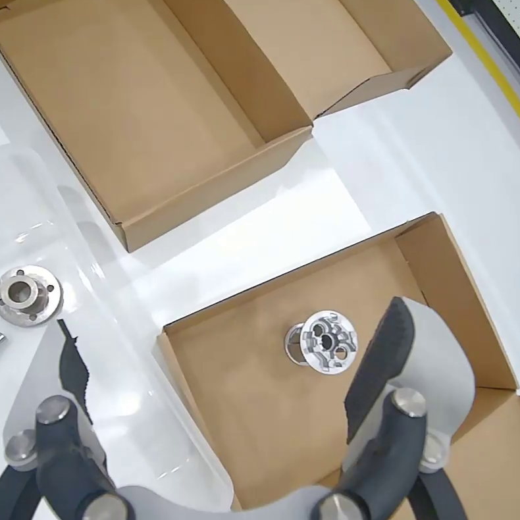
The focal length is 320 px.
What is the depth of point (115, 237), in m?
0.315
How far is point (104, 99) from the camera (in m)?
0.330
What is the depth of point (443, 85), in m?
1.363
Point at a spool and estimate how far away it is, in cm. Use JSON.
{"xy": [324, 351], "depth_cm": 28.3}
